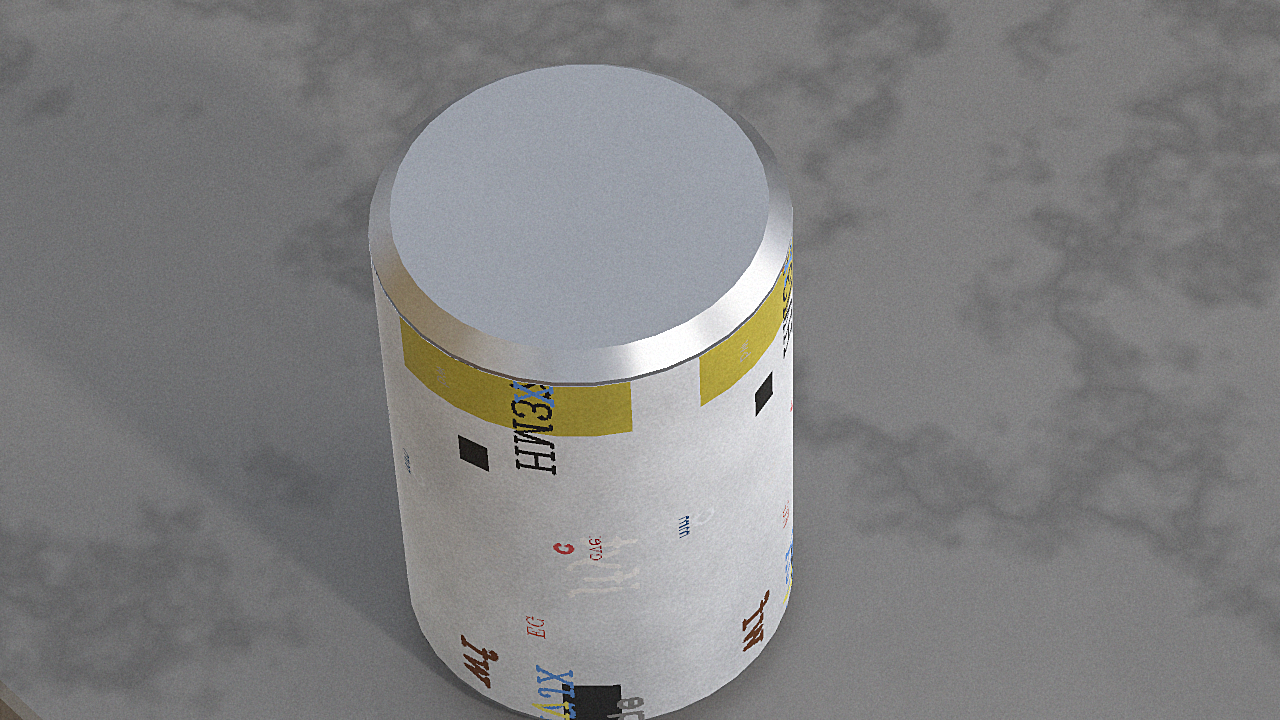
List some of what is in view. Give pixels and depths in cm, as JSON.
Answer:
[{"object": "can", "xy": [590, 388], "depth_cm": 74.2}]

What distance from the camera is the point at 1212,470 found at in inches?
33.81

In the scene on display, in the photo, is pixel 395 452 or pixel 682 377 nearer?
pixel 682 377

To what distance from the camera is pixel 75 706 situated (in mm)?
831

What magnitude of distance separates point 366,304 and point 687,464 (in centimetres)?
14.5

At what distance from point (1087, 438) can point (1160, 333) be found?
0.031 meters

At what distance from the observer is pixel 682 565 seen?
78.7cm

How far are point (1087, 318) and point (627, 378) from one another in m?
0.171

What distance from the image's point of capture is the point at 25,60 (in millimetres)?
938

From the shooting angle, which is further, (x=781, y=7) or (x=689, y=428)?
(x=781, y=7)

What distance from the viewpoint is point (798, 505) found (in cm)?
85.6

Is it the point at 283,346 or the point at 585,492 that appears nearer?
the point at 585,492

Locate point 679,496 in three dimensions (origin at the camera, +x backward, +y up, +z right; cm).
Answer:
(-77.1, -2.4, 0.7)

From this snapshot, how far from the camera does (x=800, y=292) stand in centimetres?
89.1

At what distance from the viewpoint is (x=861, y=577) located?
845 mm

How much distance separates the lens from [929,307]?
887 millimetres

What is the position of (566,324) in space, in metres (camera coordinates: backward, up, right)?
(-0.744, 0.006, -0.012)

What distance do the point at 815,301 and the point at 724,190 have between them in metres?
0.130
